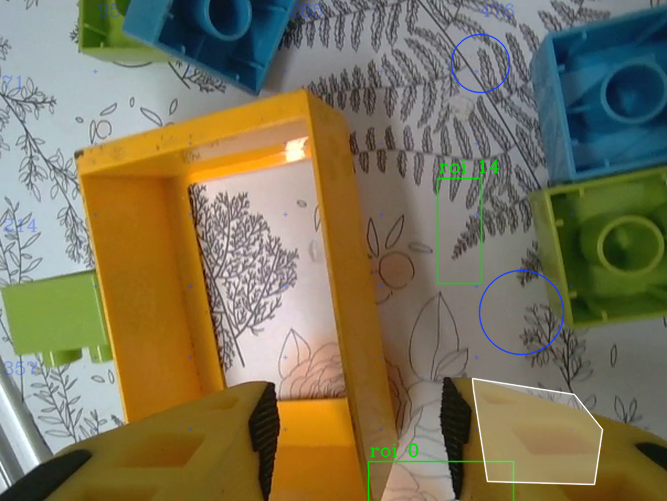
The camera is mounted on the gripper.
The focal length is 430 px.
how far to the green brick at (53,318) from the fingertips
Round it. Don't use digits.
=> Eight centimetres.
